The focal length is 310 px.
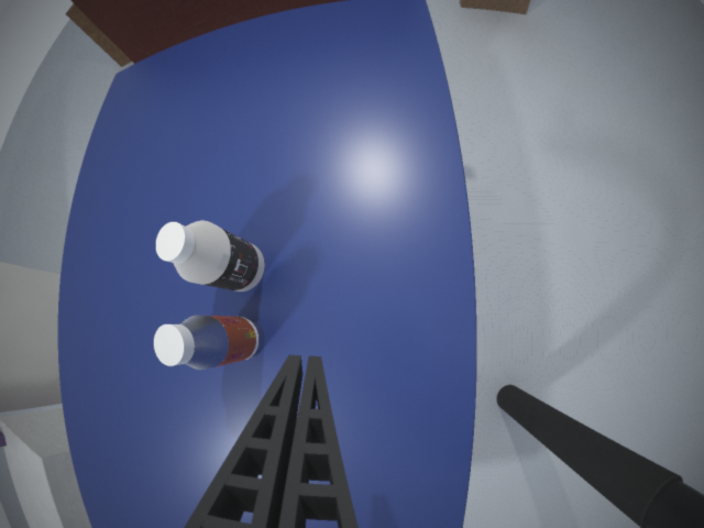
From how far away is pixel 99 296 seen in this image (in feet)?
1.172

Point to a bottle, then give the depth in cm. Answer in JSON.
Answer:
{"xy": [210, 255], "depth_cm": 23.2}

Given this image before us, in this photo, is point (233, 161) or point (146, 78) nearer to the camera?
point (233, 161)

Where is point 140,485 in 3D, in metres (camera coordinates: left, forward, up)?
(0.309, 0.301, -0.324)

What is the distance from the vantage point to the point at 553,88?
1.063m

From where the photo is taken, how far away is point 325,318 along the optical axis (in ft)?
1.005

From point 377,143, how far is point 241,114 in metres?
0.190

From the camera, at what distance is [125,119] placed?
413 millimetres

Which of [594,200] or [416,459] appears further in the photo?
[594,200]

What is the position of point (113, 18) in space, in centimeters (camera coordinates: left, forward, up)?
(49.0, 36.5, 50.6)

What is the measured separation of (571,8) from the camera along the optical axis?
113.3cm

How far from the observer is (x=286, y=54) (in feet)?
1.236

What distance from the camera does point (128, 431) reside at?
1.040ft

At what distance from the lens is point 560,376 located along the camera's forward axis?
0.886 m

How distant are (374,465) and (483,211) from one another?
953 mm

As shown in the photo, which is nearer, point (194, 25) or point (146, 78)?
point (146, 78)

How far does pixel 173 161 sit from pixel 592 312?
4.228 ft

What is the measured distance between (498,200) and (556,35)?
1154 mm
